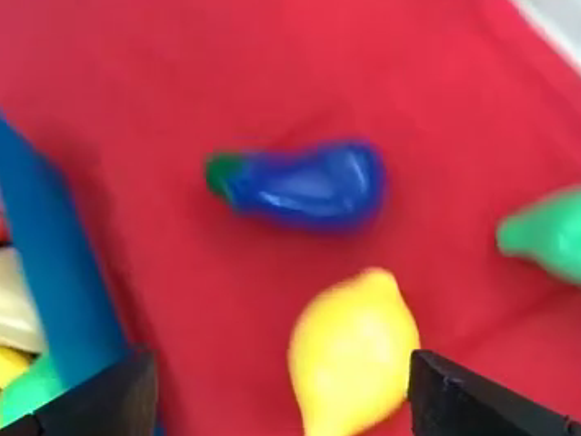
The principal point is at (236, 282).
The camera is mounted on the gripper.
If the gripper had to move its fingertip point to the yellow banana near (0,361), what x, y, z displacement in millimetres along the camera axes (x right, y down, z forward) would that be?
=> -113, 15, 121
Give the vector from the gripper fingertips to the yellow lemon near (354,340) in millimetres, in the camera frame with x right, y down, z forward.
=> 26, -1, 54
